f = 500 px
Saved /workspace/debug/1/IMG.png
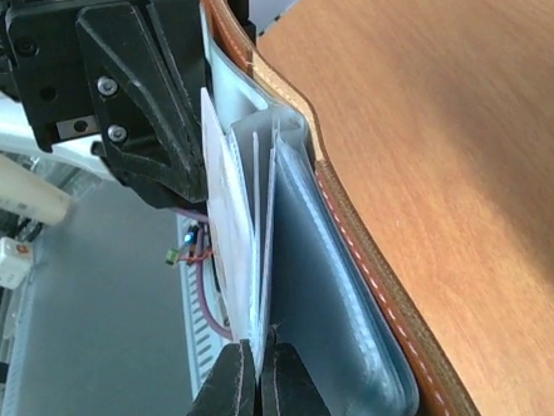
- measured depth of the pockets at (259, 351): 8.8 centimeters
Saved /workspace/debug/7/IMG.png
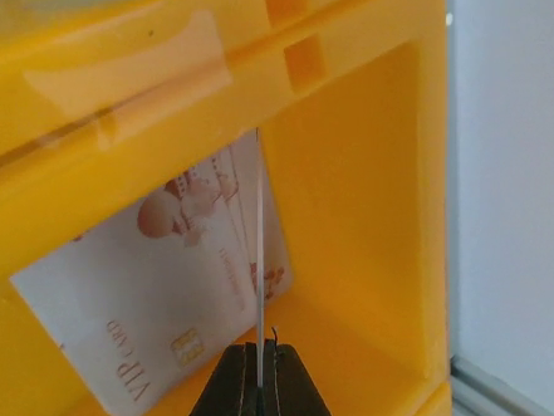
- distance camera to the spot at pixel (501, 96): 25.5 centimeters
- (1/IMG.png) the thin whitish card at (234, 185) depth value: 11.1 centimeters
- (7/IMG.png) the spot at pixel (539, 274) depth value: 30.5 centimeters
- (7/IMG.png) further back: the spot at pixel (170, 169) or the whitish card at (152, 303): the whitish card at (152, 303)
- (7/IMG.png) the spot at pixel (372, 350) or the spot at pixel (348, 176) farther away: the spot at pixel (372, 350)
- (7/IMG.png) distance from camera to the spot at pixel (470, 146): 28.8 centimeters
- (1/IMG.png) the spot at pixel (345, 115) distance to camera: 45.9 centimeters
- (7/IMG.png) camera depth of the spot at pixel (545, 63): 23.0 centimeters
